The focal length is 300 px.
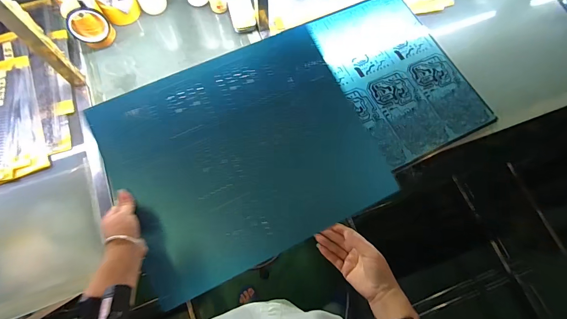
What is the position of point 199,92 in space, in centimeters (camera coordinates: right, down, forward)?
(-16.7, -13.2, 58.8)

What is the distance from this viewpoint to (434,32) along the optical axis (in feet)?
4.17

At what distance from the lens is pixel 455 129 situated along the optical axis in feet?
2.48

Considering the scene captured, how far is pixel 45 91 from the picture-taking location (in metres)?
0.73

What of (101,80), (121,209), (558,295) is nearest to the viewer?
(121,209)

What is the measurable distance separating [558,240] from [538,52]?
82.5 cm

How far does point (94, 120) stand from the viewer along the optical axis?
543 mm

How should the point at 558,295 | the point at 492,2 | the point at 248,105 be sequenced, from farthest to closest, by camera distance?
the point at 558,295, the point at 492,2, the point at 248,105

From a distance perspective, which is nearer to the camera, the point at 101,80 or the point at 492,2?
the point at 101,80

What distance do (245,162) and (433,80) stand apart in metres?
0.57

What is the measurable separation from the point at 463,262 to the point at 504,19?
3.265 feet

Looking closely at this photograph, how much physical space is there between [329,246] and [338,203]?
8.2 centimetres

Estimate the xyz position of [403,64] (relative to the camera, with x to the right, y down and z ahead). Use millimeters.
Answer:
(326, -258, 818)

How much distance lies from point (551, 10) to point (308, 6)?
32.24 inches

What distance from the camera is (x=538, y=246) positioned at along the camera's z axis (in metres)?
1.35

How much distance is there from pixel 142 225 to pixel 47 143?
382 millimetres

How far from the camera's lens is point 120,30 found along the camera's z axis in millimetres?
816

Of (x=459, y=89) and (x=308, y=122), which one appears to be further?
(x=459, y=89)

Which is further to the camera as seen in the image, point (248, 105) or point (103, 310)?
point (248, 105)

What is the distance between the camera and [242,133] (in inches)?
22.21

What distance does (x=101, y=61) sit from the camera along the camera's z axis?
32.12 inches

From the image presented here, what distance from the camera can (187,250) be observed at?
537 millimetres

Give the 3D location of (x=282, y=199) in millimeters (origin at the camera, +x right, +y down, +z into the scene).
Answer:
(-2, 76, 564)
